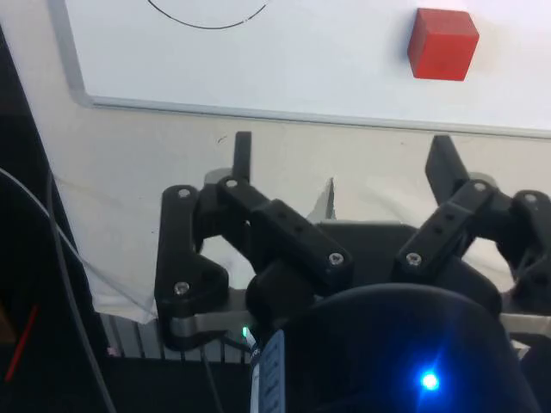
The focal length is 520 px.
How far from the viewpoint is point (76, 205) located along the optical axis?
2.463 feet

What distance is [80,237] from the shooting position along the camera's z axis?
0.801 m

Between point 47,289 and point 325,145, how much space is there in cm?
70.9

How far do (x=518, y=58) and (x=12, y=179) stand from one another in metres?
0.703

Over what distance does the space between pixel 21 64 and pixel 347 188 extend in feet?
1.372

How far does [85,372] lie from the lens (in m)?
1.071

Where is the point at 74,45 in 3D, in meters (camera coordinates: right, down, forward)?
(-0.215, -0.181, 0.561)

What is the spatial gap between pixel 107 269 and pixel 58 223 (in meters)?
0.112

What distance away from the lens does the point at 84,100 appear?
1.994ft

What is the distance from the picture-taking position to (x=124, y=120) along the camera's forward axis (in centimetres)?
63.7

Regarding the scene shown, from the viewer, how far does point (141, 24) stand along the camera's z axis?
1.772 feet

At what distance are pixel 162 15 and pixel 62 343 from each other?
811 mm

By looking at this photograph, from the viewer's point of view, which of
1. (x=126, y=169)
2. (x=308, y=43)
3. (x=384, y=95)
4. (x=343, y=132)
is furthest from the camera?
(x=126, y=169)

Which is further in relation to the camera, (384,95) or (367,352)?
(384,95)

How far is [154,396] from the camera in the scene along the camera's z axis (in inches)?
40.91

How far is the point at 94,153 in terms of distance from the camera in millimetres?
678

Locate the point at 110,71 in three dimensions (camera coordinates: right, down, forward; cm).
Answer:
(-18.4, -15.9, 58.1)

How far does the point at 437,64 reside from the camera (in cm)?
50.6

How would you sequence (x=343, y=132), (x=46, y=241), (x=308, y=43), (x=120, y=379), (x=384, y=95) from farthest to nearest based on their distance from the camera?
(x=120, y=379) > (x=46, y=241) > (x=343, y=132) > (x=384, y=95) > (x=308, y=43)

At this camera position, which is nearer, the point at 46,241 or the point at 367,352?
the point at 367,352

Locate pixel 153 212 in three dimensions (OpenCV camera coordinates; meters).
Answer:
(-0.178, -0.005, 0.756)

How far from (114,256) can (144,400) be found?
0.360 meters

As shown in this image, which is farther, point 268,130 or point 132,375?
point 132,375
